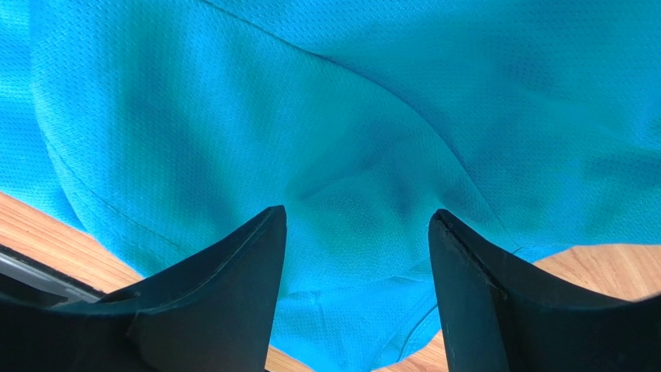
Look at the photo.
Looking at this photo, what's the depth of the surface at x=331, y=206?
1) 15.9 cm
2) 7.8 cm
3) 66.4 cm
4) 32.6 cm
1) 15.9 cm

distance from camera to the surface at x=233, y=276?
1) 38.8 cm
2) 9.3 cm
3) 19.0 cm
2) 9.3 cm

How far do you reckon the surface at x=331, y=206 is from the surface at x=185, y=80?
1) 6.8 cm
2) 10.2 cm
1) 6.8 cm

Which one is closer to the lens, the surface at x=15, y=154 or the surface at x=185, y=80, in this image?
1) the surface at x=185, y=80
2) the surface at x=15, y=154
1) the surface at x=185, y=80

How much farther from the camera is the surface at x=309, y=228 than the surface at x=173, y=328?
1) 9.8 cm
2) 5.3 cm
1) 9.8 cm

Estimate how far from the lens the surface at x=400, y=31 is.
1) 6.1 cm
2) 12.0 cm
2) 12.0 cm

